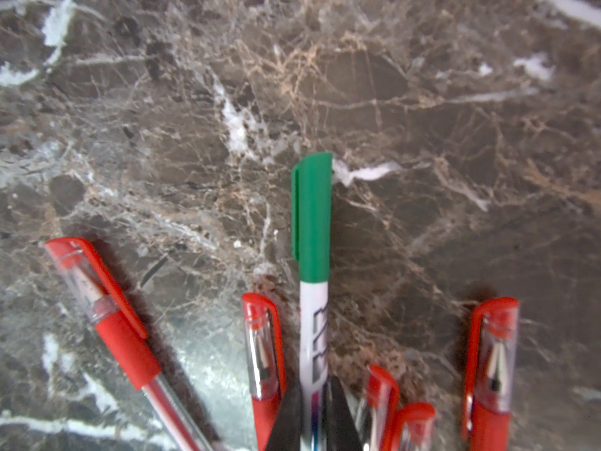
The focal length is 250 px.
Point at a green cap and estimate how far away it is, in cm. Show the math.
Position in the image: (314, 170)
Opposite edges: (309, 282), (312, 155)
Size in pixels = √((312 − 309)² + (282 − 155)²) = 127 px
Actual size ≈ 4.1 cm
Depth = focal length × actual size / size in pixels = 250 × 4.1 / 127 = 8.1 cm
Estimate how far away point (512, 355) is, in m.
0.09
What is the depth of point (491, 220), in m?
0.09
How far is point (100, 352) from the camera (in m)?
0.11
